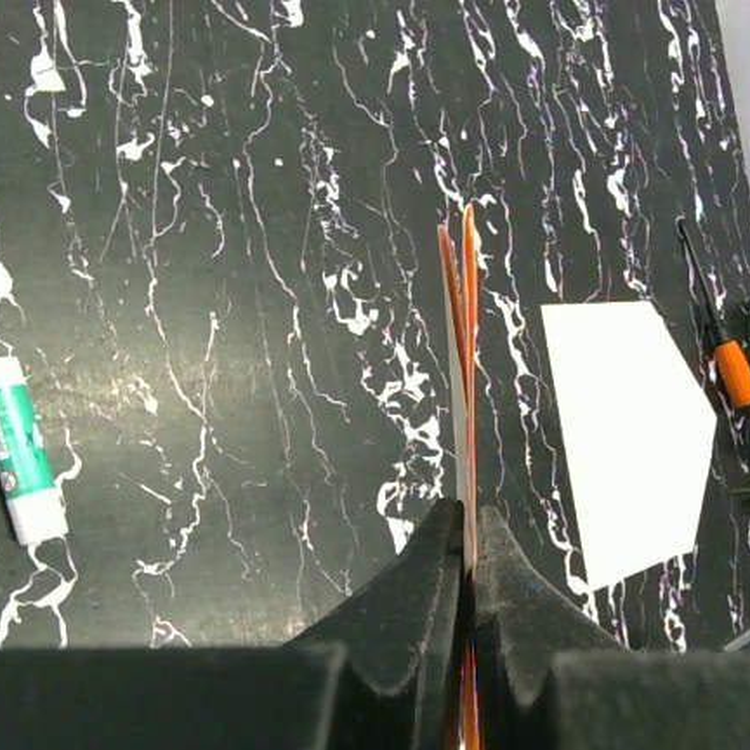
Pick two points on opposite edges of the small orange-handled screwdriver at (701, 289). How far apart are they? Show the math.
Physical span: about 18.3 cm
Edges: (677, 227), (748, 406)
Apparent span = sqrt((748 - 677)^2 + (406 - 227)^2) = 193 px
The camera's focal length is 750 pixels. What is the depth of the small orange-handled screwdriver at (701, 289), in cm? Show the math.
Depth = focal length * physical span / apparent span = 750 * 18.3 / 193 = 71.1 cm
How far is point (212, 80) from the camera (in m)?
0.415
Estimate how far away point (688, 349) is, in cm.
69.5
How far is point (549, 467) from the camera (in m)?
0.557
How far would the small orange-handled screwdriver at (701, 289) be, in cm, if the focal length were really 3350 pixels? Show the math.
Depth = focal length * physical span / apparent span = 3350 * 18.3 / 193 = 317.6 cm
